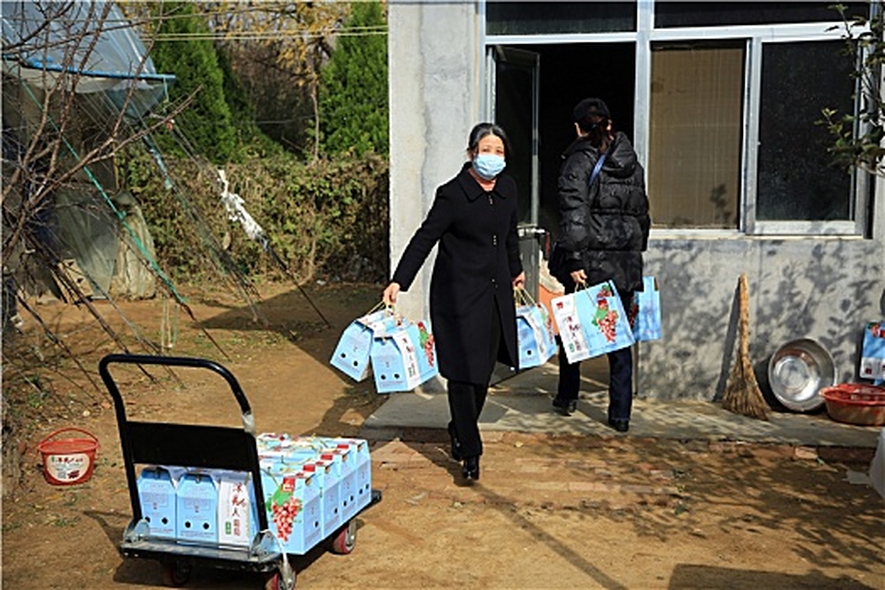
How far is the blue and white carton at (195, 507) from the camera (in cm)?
412.9
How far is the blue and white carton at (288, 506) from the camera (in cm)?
410.9
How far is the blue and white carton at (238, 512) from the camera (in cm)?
407.4
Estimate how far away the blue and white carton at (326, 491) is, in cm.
433.2
